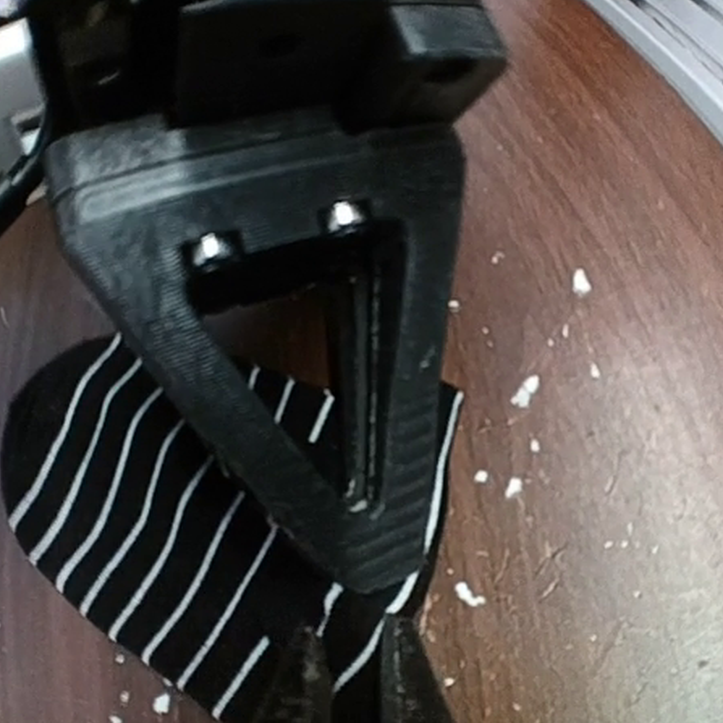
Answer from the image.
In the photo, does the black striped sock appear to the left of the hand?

yes

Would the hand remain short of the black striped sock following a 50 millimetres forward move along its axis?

no

